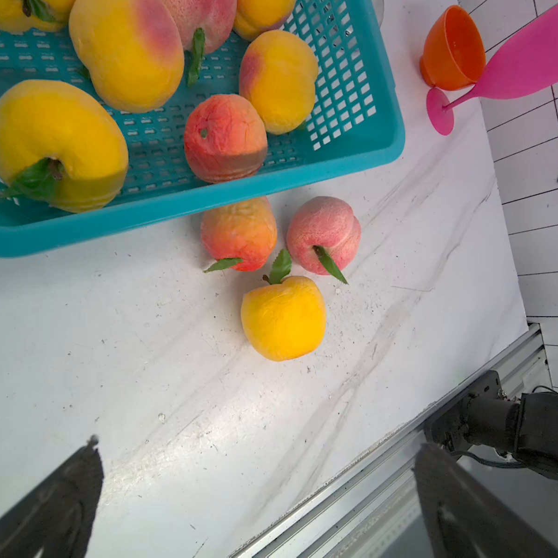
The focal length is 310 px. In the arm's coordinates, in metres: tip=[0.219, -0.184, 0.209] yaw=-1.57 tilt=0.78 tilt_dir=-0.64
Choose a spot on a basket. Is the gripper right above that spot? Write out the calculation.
Basket: at (128, 217)
Where the gripper would land: (131, 373)
Offset right in the picture ≈ -0.023 m
Offset up in the picture ≈ 0.092 m
Picture right, in the arm's axes = (cos(yaw), sin(yaw)) = (cos(-1.57), sin(-1.57)) = (0.001, -1.000)
Picture up, in the arm's axes = (-sin(yaw), cos(yaw)) = (1.000, 0.001)
Move = offset right * picture right + offset up * picture up = -0.023 * (0.001, -1.000) + 0.092 * (1.000, 0.001) = (0.092, 0.023) m
Target = tip + move = (0.219, -0.184) + (0.092, 0.023) = (0.311, -0.161) m
Distance to move = sqrt(0.092^2 + 0.023^2) = 0.095 m
Lined up (within 0.02 m)? 0.095 >= 0.02, so no
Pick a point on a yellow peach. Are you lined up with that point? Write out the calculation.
Yellow peach: at (283, 317)
Where the gripper would land: (131, 373)
Offset right in the picture ≈ 0.103 m
Offset up in the picture ≈ 0.043 m
Picture right, in the arm's axes = (cos(yaw), sin(yaw)) = (cos(-1.57), sin(-1.57)) = (0.001, -1.000)
Picture up, in the arm's axes = (-sin(yaw), cos(yaw)) = (1.000, 0.001)
Move = offset right * picture right + offset up * picture up = 0.103 * (0.001, -1.000) + 0.043 * (1.000, 0.001) = (0.043, -0.103) m
Target = tip + move = (0.219, -0.184) + (0.043, -0.103) = (0.262, -0.287) m
Distance to move = sqrt(0.043^2 + (-0.103)^2) = 0.112 m
Lined up (within 0.02 m)? 0.112 >= 0.02, so no
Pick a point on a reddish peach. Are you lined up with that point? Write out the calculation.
Reddish peach: at (239, 233)
Where the gripper would land: (131, 373)
Offset right in the picture ≈ 0.066 m
Offset up in the picture ≈ 0.104 m
Picture right, in the arm's axes = (cos(yaw), sin(yaw)) = (cos(-1.57), sin(-1.57)) = (0.001, -1.000)
Picture up, in the arm's axes = (-sin(yaw), cos(yaw)) = (1.000, 0.001)
Move = offset right * picture right + offset up * picture up = 0.066 * (0.001, -1.000) + 0.104 * (1.000, 0.001) = (0.104, -0.066) m
Target = tip + move = (0.219, -0.184) + (0.104, -0.066) = (0.323, -0.250) m
Distance to move = sqrt(0.104^2 + (-0.066)^2) = 0.123 m
Lined up (within 0.02 m)? 0.123 >= 0.02, so no
